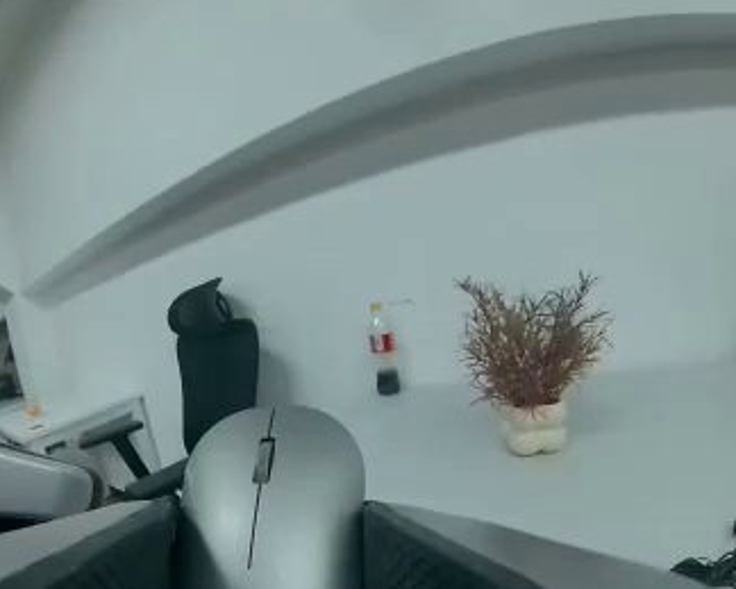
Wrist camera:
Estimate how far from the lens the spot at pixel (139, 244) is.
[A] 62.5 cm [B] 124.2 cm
B

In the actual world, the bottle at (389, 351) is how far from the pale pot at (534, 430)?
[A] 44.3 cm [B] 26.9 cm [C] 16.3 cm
A

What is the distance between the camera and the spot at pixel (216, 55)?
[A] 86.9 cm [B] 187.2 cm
A

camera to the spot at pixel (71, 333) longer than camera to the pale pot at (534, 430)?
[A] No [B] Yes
B

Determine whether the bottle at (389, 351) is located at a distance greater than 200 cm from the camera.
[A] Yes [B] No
B

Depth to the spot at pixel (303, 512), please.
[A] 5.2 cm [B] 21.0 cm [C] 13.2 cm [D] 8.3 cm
D

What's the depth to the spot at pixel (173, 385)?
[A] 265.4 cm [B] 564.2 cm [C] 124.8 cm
C

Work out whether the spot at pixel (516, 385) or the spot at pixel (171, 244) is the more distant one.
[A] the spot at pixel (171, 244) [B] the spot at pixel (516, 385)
A

